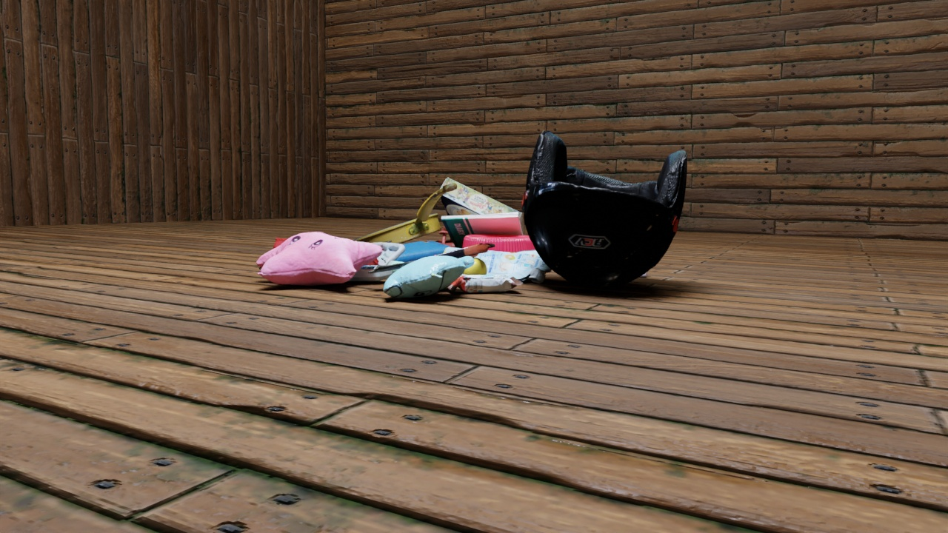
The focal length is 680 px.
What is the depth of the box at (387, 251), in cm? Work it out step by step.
Edge pixels: (273, 246), (403, 251)
Physical size parallel to the image plane ~ 22.9 cm
Apparent size = sqrt((403 - 273)**2 + (251 - 246)**2) = 130 px
Depth = focal length * physical size / apparent size = 680 * 22.9 / 130 = 119.8 cm
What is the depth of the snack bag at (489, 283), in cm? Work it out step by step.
Edge pixels: (451, 283), (522, 284)
Physical size parallel to the image plane ~ 10.1 cm
Apparent size = sqrt((522 - 451)**2 + (284 - 283)**2) = 71 px
Depth = focal length * physical size / apparent size = 680 * 10.1 / 71 = 96.7 cm
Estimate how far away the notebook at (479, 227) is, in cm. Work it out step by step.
Edge pixels: (446, 230), (524, 226)
Physical size parallel to the image plane ~ 15.9 cm
Apparent size = sqrt((524 - 446)**2 + (230 - 226)**2) = 78 px
Depth = focal length * physical size / apparent size = 680 * 15.9 / 78 = 138.6 cm
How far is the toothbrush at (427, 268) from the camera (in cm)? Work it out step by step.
Edge pixels: (390, 277), (473, 259)
Physical size parallel to the image plane ~ 13.5 cm
Apparent size = sqrt((473 - 390)**2 + (277 - 259)**2) = 85 px
Depth = focal length * physical size / apparent size = 680 * 13.5 / 85 = 108.0 cm
